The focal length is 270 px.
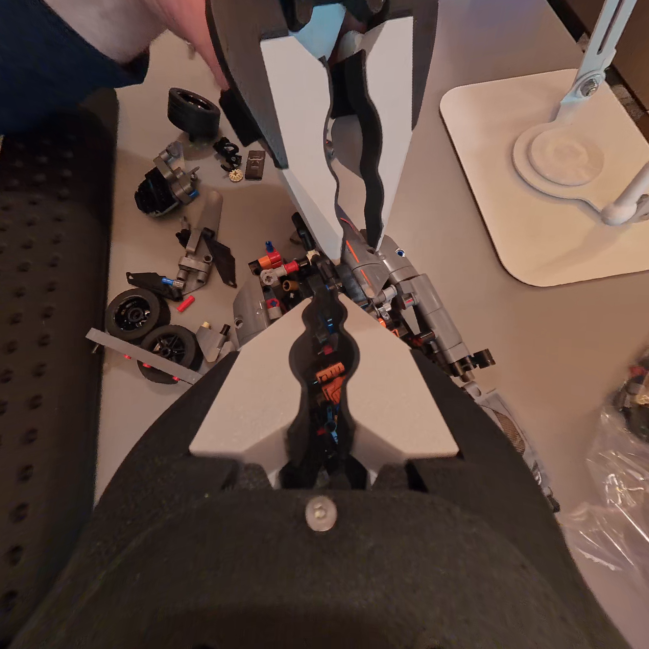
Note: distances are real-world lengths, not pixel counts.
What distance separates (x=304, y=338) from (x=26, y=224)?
282 millimetres

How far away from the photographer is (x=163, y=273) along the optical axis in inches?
9.13

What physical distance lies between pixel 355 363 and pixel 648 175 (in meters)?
0.266

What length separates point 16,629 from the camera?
5.77 inches

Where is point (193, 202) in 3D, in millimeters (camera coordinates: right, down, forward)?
(-121, -113, 253)

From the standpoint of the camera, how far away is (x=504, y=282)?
0.219 meters

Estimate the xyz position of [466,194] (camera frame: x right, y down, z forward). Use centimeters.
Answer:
(12.7, -11.6, 24.5)

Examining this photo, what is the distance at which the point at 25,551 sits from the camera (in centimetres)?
15.7

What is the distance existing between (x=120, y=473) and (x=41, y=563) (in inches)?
7.36

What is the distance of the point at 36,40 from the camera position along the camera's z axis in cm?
16.7

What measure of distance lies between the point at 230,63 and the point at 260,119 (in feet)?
0.059

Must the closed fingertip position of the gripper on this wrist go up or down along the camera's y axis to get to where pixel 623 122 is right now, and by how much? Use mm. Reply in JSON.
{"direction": "up", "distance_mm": 175}

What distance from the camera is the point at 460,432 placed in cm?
6.8

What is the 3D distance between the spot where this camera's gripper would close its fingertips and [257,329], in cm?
4.8

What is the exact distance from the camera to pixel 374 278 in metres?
0.161

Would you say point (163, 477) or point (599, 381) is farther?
point (599, 381)

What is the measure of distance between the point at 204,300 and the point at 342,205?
14.7 centimetres

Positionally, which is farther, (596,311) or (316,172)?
(596,311)

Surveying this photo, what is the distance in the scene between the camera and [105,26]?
16.3 cm

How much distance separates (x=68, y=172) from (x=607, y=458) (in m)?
0.472

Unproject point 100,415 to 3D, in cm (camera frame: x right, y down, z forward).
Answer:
(-16.4, 6.7, 19.9)

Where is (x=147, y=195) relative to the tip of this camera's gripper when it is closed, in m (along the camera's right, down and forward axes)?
(-0.156, -0.099, 0.087)

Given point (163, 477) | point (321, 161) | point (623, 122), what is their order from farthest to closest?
point (623, 122), point (321, 161), point (163, 477)

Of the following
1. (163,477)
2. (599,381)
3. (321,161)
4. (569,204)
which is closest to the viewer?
(163,477)

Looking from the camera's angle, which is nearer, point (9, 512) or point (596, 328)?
point (9, 512)

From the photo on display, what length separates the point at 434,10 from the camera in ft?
0.381

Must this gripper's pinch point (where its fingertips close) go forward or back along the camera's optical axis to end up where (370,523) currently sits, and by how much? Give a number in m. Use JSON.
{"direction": "back", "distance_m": 0.104}
